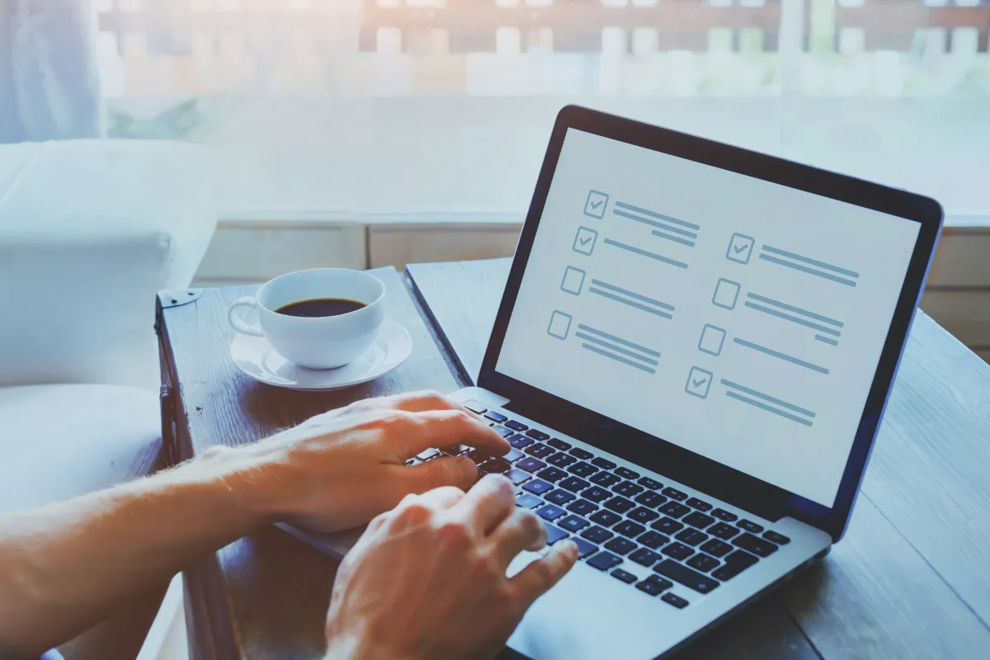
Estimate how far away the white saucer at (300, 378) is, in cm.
90.7
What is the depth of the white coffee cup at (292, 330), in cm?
88.1
